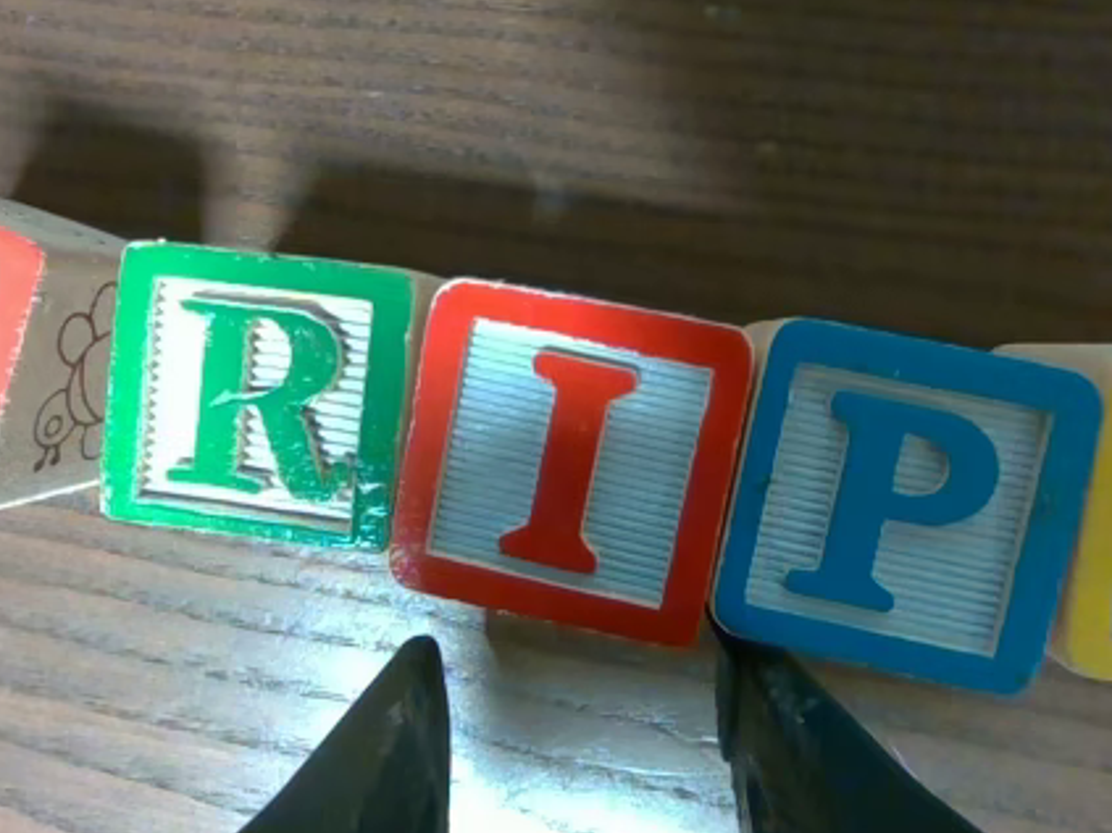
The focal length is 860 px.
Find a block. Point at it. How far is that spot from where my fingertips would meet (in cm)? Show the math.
Where the fingertips would meet: at (563, 708), depth ≈ 9.5 cm
Block: at (582, 395), depth ≈ 7.8 cm
Ahead = object depth − fingertip depth = 7.8 − 9.5 = -1.7 cm
Right of the fingertips ≈ 0.2 cm
Down from the fingertips ≈ -3.5 cm
Total distance = √(ahead² + right² + down²) = √((-1.7)² + 0.2² + (-3.5)²) = 3.9 cm
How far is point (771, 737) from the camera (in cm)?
7.5
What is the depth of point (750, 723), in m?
0.082
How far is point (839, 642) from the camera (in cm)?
7.7
